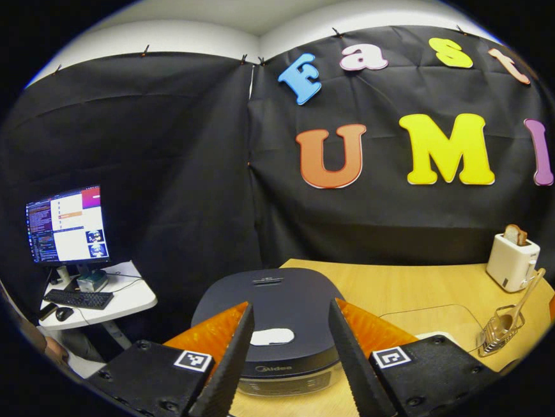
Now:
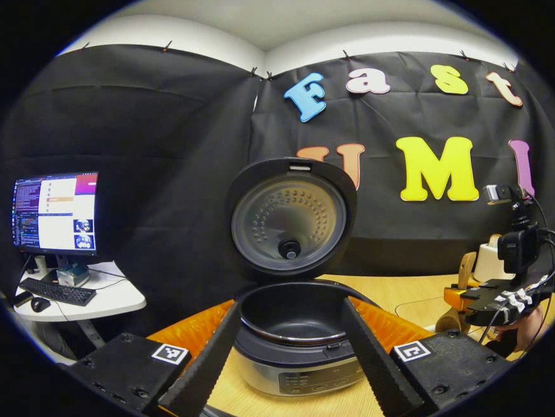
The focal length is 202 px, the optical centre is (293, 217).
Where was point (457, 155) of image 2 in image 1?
[469, 134]
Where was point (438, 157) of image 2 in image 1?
[447, 135]
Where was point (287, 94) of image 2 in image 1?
[281, 77]
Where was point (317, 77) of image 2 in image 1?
[309, 58]
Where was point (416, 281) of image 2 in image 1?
[425, 272]
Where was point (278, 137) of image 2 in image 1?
[276, 123]
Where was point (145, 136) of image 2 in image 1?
[142, 140]
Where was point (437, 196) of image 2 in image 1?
[448, 179]
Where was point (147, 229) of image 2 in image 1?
[157, 228]
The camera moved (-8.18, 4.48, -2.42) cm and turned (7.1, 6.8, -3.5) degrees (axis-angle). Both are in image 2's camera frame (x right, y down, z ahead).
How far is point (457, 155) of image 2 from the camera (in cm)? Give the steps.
In image 1: (469, 134)
Lens distortion: too large to triangulate
Depth by eye ≈ 53.3 cm
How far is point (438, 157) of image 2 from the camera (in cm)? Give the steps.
In image 1: (447, 135)
Lens distortion: too large to triangulate
Depth by eye ≈ 57.6 cm
